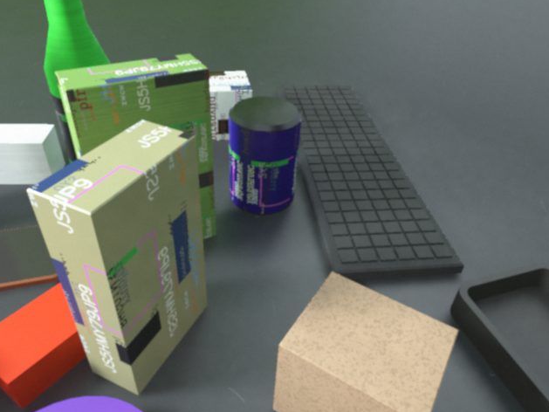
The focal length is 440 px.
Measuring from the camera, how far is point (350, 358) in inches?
10.11

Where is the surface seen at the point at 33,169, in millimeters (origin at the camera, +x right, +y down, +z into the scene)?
(-269, -40, 494)

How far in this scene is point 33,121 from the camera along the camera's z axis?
24.39 inches

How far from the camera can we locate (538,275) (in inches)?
15.84

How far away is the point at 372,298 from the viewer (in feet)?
0.963

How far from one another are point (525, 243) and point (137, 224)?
412mm

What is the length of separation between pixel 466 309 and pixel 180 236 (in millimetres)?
242

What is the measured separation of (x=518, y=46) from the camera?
40.86 inches

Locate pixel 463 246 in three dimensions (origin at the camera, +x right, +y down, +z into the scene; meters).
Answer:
(0.201, 0.043, 0.456)

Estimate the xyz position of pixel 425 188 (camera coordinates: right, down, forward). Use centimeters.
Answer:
(18.9, -2.2, 53.9)

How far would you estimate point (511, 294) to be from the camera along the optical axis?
0.402 m

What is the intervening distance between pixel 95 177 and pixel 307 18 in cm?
102.4

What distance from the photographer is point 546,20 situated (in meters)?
1.264

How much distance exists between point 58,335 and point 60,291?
4.3 centimetres

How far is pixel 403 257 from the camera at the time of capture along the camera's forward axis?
414 mm

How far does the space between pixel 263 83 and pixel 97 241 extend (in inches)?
23.73

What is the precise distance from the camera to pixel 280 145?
0.426m
